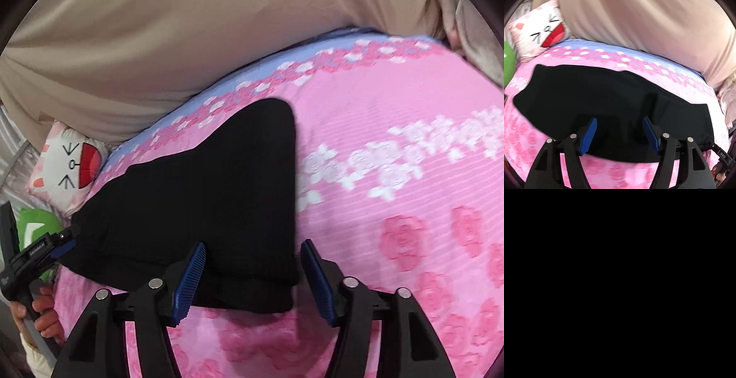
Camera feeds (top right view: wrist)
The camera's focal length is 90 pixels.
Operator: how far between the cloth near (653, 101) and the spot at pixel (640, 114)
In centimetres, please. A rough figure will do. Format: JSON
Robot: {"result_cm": 5}
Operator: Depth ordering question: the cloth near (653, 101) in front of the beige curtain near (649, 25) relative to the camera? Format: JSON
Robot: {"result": true}
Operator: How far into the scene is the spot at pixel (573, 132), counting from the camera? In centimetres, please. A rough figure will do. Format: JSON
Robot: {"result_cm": 14}
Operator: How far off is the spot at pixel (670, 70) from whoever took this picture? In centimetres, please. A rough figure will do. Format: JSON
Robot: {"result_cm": 40}
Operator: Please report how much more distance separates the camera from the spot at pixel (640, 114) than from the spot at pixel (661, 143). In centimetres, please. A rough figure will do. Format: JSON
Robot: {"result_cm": 12}
